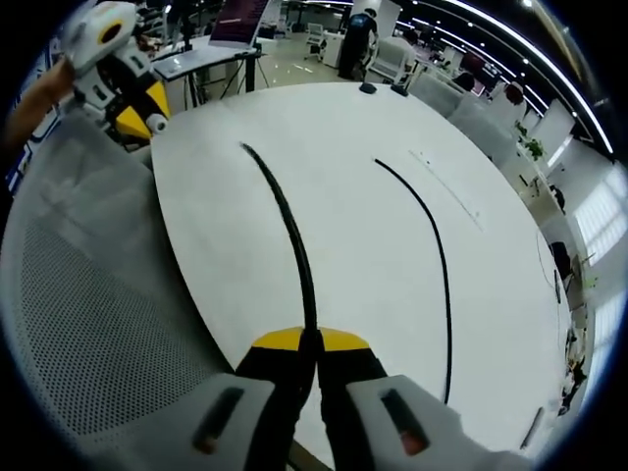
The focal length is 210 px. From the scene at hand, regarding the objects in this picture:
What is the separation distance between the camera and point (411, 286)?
28.6 centimetres

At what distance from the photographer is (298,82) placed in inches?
86.03

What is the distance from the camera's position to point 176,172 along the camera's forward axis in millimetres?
316

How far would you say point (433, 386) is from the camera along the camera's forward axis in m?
0.210

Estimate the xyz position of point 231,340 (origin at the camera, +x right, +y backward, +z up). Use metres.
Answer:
(-0.099, -0.210, -0.122)

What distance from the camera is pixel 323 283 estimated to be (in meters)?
0.267

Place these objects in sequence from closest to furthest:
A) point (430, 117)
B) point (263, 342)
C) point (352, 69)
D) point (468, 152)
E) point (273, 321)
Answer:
point (263, 342)
point (273, 321)
point (468, 152)
point (430, 117)
point (352, 69)

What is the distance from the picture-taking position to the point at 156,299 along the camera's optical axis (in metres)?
0.195

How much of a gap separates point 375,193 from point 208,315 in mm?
334

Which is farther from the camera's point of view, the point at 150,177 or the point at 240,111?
the point at 240,111

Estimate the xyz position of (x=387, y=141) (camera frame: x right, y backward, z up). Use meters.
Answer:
(0.188, -0.473, 0.250)

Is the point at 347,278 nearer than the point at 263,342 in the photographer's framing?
No

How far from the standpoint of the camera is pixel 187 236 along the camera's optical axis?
26.3 cm

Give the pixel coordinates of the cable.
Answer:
(292, 236)

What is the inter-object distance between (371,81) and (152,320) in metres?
3.459

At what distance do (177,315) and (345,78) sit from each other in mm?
3558

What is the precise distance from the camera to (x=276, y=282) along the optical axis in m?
0.257

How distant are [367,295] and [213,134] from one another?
44.1cm
